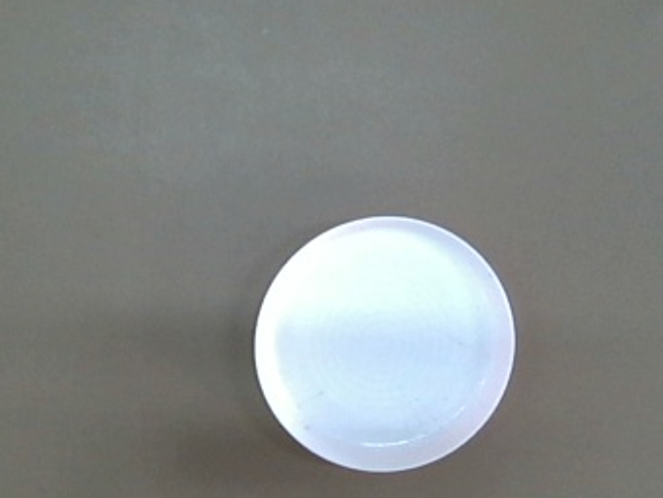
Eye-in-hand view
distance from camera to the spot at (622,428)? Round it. About 0.58 m
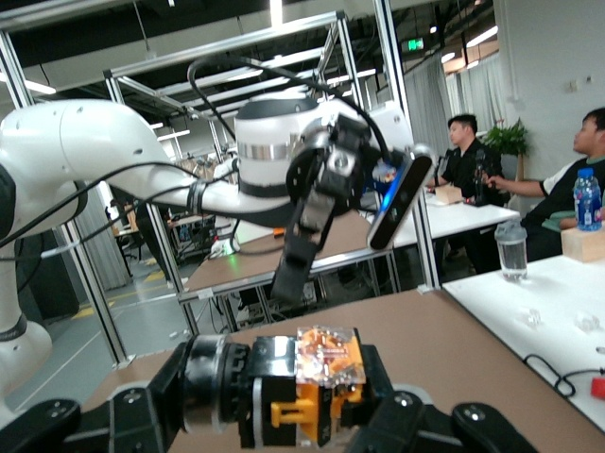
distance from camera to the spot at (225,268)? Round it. About 2.23 m
